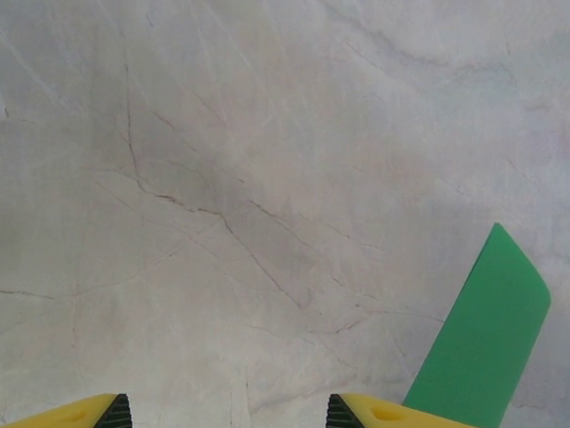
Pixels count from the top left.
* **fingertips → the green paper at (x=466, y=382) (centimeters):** 23.9
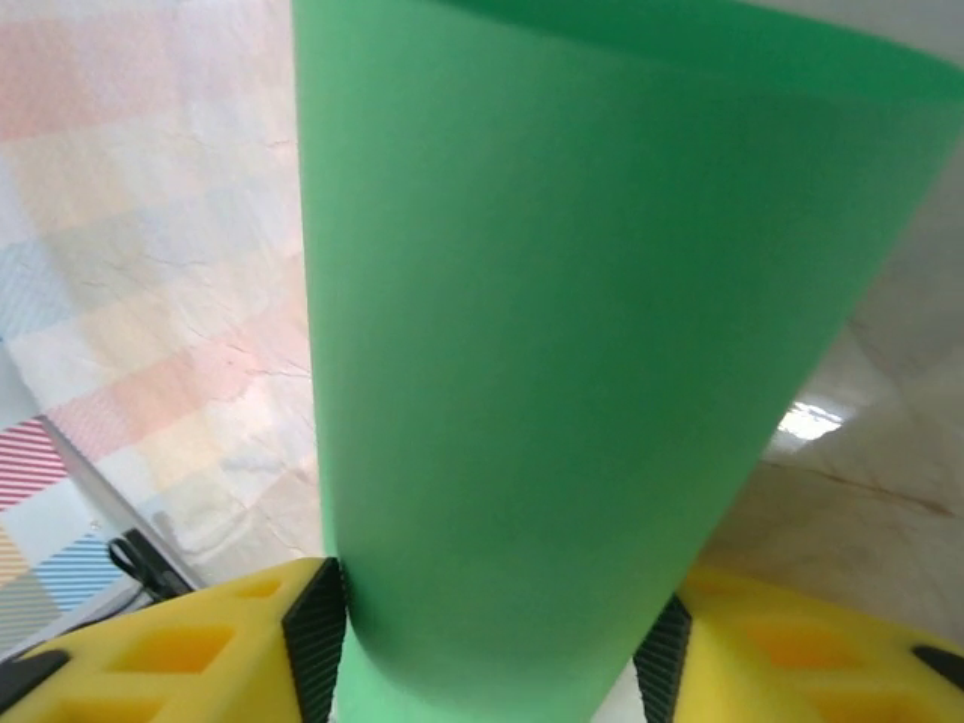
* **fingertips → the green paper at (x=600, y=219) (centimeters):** 6.7
